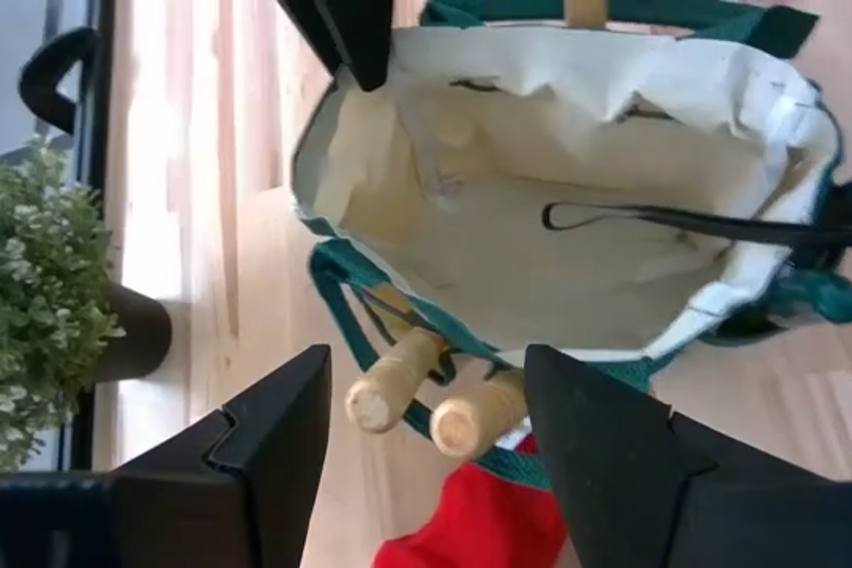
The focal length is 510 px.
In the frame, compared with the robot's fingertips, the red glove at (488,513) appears lower.
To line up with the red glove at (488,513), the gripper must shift right.
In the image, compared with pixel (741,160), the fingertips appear lower.
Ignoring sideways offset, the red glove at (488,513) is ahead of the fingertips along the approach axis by 92 millimeters.
